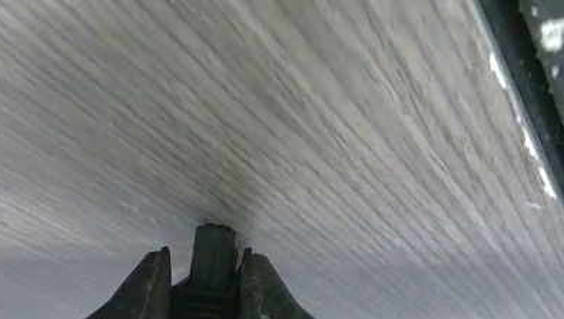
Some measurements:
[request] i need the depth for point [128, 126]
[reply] 12 cm
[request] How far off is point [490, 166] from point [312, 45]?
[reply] 5 cm
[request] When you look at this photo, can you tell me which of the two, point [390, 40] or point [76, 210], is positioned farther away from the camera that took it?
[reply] Point [76, 210]
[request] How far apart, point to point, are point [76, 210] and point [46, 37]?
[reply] 6 cm
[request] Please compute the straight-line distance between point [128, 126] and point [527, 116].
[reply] 7 cm
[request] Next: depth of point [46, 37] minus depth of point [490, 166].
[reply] -4 cm
